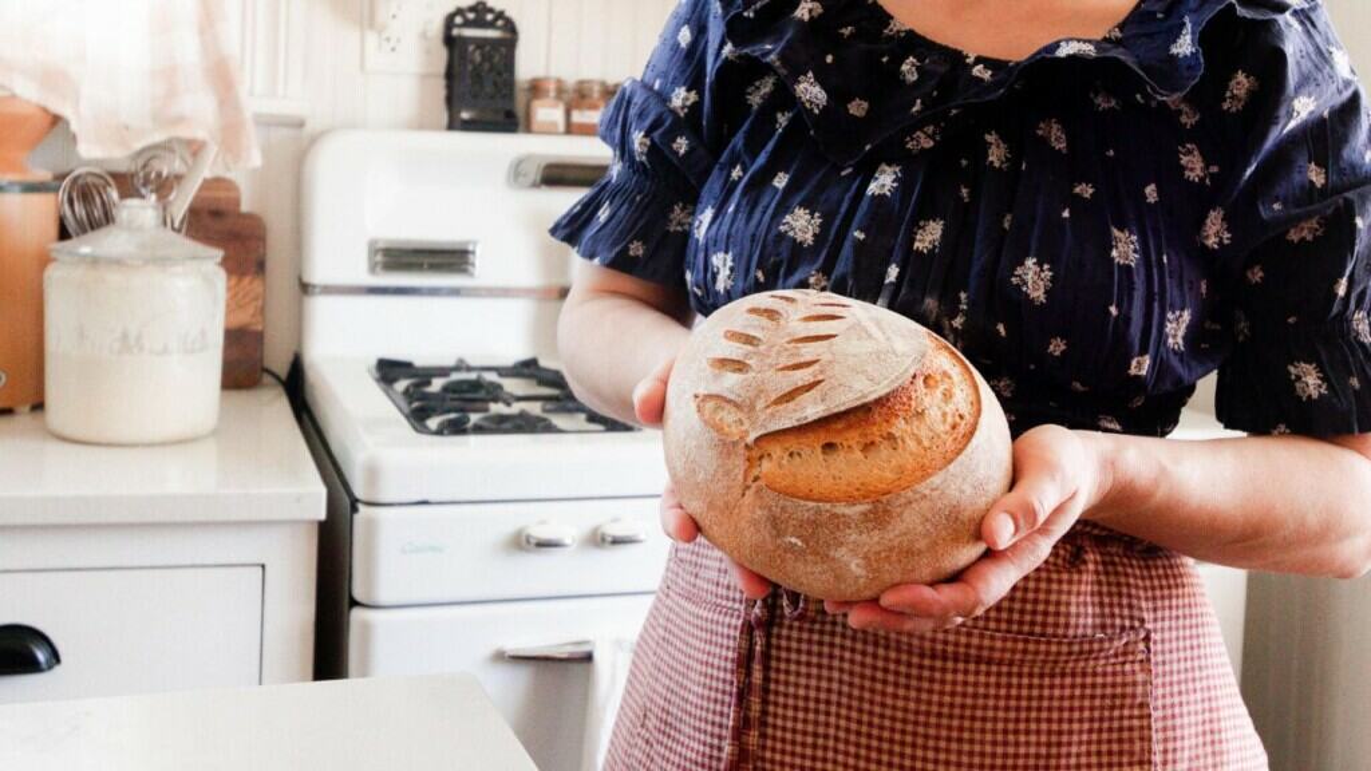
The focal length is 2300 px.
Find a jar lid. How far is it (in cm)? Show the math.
Position in the image: (134, 238)
Endpoints: (52, 244), (222, 252)
Size in pixels = √((222 - 52)² + (252 - 244)²) = 170 px
Physical size ≈ 17.9 cm
Depth = focal length · physical size / size in pixels = 2300 · 17.9 / 170 = 242.2 cm
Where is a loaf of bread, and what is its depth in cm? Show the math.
Position in the image: (834, 443)
Endpoints: (672, 372), (984, 511)
Size in pixels = √((984 - 672)² + (511 - 372)²) = 342 px
Physical size ≈ 20.5 cm
Depth = focal length · physical size / size in pixels = 2300 · 20.5 / 342 = 137.9 cm
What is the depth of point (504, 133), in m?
2.84
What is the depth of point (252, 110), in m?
2.73
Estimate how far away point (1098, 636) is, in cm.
148.3
